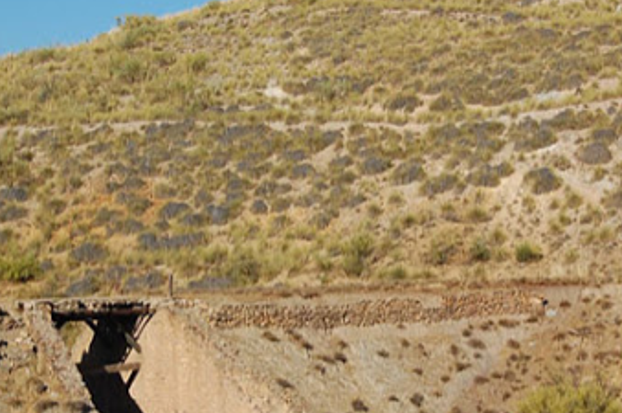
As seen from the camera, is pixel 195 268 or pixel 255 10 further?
pixel 255 10

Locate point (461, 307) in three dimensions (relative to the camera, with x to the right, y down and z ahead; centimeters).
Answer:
(377, 253, 2830)

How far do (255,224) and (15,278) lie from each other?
30.0 feet

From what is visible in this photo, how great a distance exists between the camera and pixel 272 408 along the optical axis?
22662 mm

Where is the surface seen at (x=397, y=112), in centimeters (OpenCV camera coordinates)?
(378, -409, 4984)

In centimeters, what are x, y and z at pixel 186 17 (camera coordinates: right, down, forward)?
(-791, -1195, 7194)

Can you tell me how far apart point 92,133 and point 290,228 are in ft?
46.6

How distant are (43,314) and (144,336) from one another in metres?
2.52

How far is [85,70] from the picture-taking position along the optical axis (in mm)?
61701

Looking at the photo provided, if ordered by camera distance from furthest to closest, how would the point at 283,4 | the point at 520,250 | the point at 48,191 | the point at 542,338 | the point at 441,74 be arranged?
the point at 283,4
the point at 441,74
the point at 48,191
the point at 520,250
the point at 542,338

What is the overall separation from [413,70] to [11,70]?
23120mm

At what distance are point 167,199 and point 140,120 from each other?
374 inches

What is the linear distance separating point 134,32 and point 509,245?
3713cm

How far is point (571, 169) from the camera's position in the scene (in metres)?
40.5

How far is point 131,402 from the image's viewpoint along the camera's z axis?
25255mm

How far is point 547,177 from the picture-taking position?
40166 millimetres

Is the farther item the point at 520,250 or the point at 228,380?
the point at 520,250

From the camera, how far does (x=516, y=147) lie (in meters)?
42.9

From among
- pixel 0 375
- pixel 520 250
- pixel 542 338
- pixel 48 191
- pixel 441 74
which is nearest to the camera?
pixel 0 375

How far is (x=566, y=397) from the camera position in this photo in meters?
22.9

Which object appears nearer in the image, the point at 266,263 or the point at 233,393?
the point at 233,393

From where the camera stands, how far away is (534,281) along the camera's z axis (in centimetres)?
3002

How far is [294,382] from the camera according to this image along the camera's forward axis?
78.5ft
